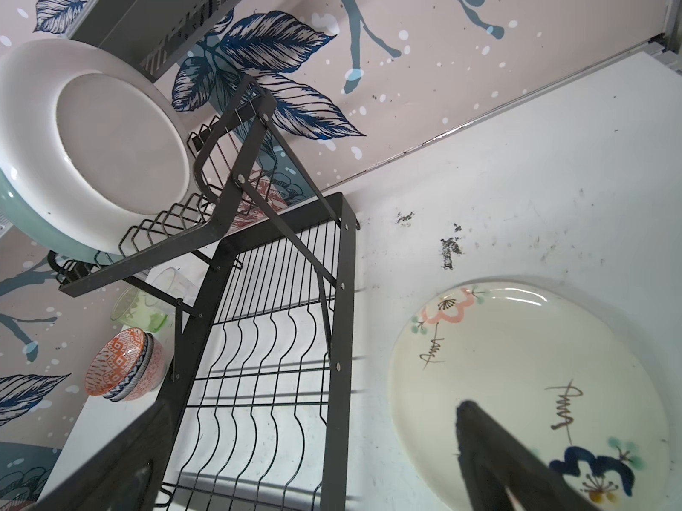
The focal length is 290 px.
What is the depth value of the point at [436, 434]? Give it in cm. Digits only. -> 28.4
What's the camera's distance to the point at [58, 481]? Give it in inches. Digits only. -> 20.1
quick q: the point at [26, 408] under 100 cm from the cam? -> Yes
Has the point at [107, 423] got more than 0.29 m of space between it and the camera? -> Yes
